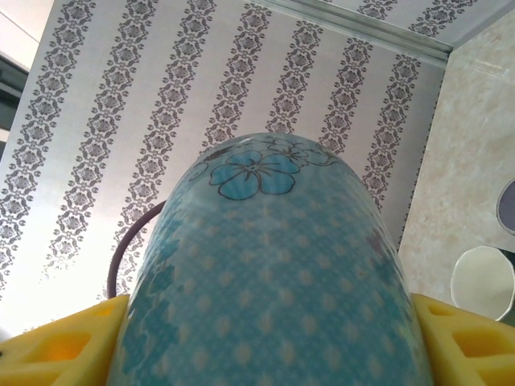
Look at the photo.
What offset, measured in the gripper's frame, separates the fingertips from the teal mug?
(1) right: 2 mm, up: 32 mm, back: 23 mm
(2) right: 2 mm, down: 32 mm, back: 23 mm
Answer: (1) right: 2 mm, up: 32 mm, back: 23 mm
